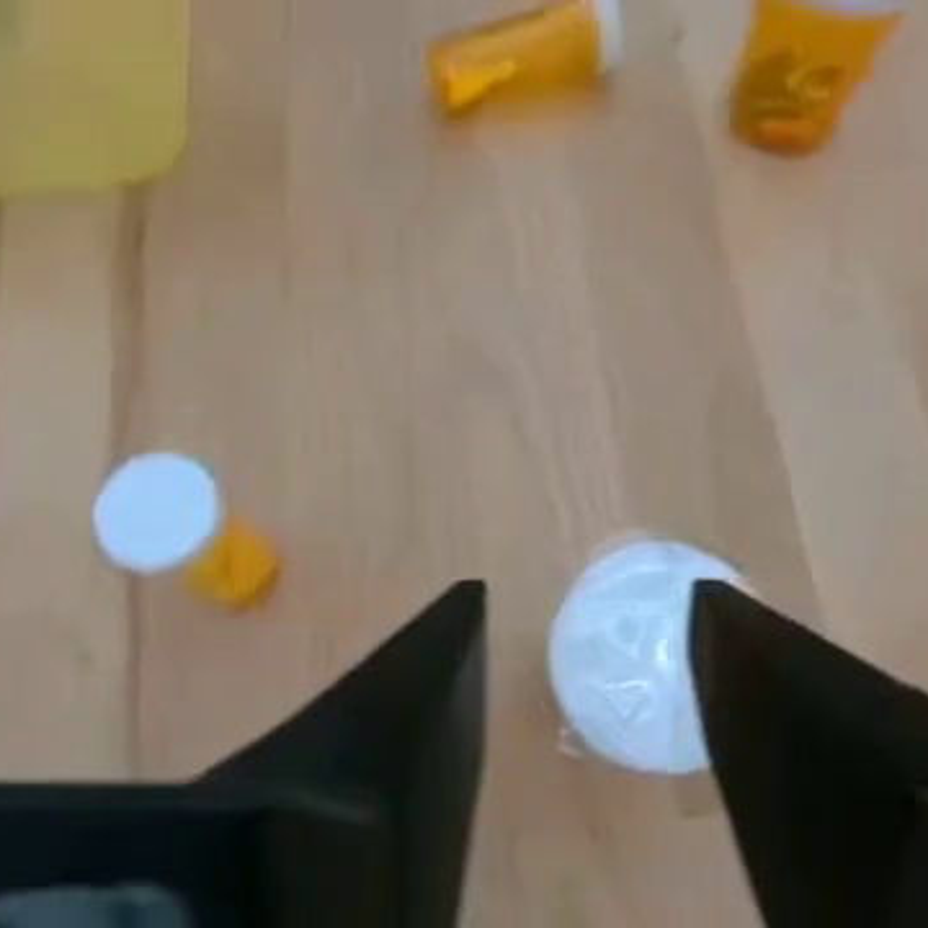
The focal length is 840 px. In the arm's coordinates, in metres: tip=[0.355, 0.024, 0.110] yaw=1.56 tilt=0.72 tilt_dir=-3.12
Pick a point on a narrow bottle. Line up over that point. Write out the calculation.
Narrow bottle: pixel (168, 532)
Spot straight below the gripper: (568, 664)
Offset right in the image ~ -0.082 m
Offset up in the image ~ 0.027 m
Image right, in the arm's axes = (cos(yaw), sin(yaw)) = (cos(1.56), sin(1.56)) = (0.011, 1.000)
Image up, in the arm's axes = (-sin(yaw), cos(yaw)) = (-1.000, 0.011)
Move = offset right * image right + offset up * image up = -0.082 * (0.011, 1.000) + 0.027 * (-1.000, 0.011) = (-0.028, -0.082) m
Goal = tip + move = (0.355, 0.024) + (-0.028, -0.082) = (0.327, -0.058) m
Length of the move = sqrt((-0.028)**2 + (-0.082)**2) = 0.087 m
Lined up already (within 0.02 m)? 0.087 >= 0.02, so no
